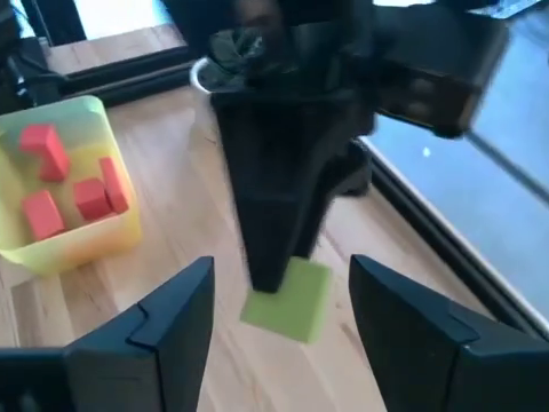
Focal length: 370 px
<question>In a horizontally flipped copy of this image, which side of the orange block at 44,218 would the light green block at 285,313 be on, left or right?</question>
<answer>Left.</answer>
<question>If a waterline drawn on the image rose steadily from its bottom edge, which of the orange block at 44,218 or the light green block at 285,313 would it reach first?</question>
<answer>The light green block.</answer>
<question>If the robot visits the orange block at 44,218 first and then the light green block at 285,313, which way does it travel between them, right or left?</question>
<answer>Right.</answer>
<question>Does the translucent yellow tray at 87,242 lie within pixel columns 0 to width / 2?</question>
<answer>Yes.</answer>
